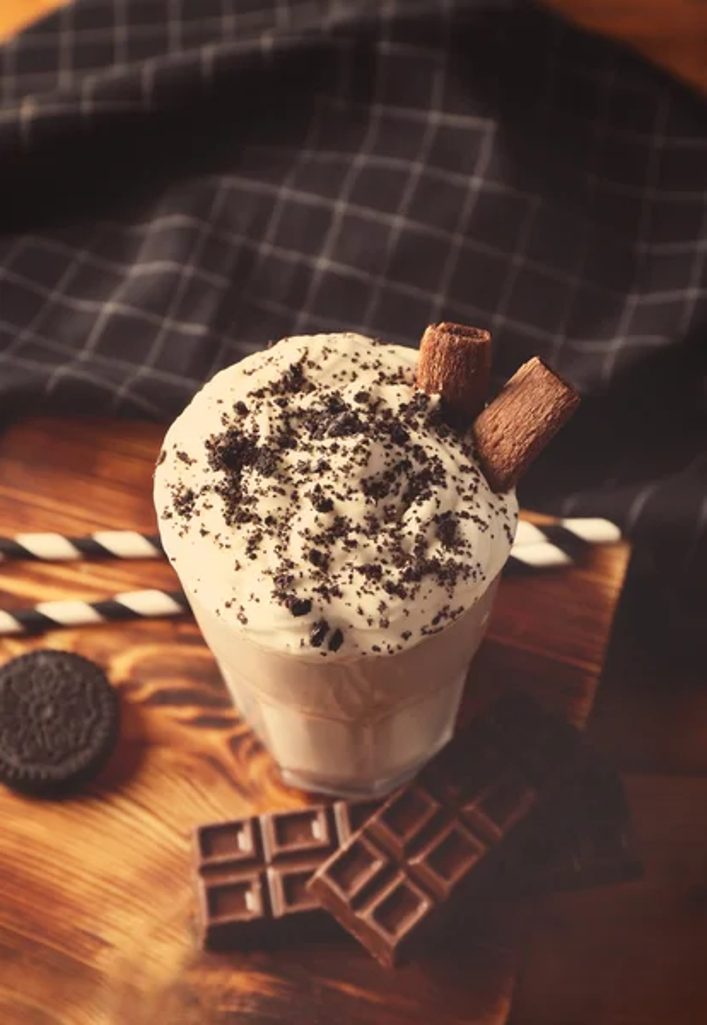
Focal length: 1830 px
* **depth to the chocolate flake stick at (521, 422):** 543 millimetres
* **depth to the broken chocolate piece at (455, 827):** 602 millimetres
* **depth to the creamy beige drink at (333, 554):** 530 millimetres
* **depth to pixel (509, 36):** 780 millimetres
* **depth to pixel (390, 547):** 531 millimetres
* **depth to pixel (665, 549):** 690 millimetres
